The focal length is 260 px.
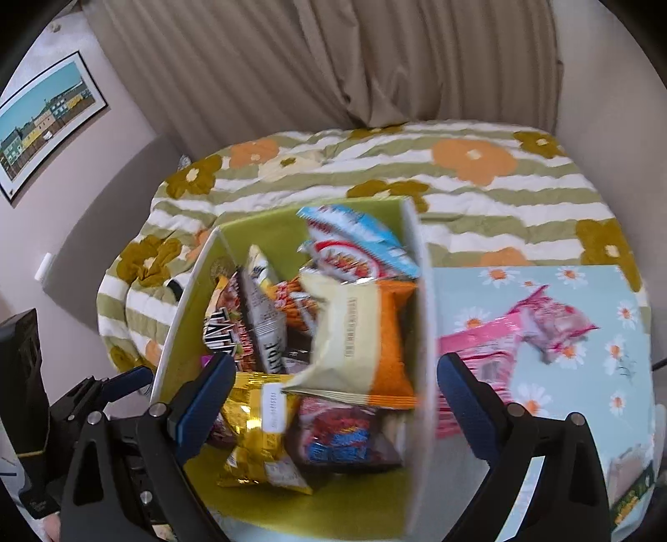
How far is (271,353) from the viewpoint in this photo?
22.5 centimetres

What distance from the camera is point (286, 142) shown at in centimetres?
104.7

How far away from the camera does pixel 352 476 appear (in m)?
0.19

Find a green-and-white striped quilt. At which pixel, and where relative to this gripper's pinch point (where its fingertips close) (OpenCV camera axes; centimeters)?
(500, 200), offset (46.5, -27.0, 45.4)

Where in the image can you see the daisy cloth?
(584,292)

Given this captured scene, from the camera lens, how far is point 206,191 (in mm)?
950

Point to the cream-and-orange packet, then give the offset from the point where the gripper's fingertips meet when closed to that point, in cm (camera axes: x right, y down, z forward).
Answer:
(345,333), offset (0.7, 0.0, 5.8)

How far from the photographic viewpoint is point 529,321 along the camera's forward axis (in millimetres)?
225

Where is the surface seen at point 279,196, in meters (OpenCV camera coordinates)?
(-0.192, -0.303, 0.847)

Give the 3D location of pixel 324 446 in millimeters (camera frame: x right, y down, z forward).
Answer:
(-8, 138, 185)

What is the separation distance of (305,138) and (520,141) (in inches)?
37.34

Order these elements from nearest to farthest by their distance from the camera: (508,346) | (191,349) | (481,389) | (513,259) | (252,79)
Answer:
1. (481,389)
2. (508,346)
3. (191,349)
4. (513,259)
5. (252,79)

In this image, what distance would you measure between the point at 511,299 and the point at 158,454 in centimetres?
35.7

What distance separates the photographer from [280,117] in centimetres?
109.8

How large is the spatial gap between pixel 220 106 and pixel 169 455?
1.48 metres

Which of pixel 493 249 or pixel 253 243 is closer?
pixel 253 243

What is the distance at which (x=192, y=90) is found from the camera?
90.3 cm

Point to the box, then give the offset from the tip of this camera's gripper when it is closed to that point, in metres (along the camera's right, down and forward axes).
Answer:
(423, 313), offset (0.067, -0.014, 0.056)

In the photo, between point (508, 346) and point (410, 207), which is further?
point (410, 207)

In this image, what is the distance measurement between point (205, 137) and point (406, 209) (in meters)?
1.43

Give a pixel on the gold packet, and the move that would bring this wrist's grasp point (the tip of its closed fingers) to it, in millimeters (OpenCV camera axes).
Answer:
[259,425], offset (-62, 79, 51)

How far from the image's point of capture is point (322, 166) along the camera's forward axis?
87.8 centimetres
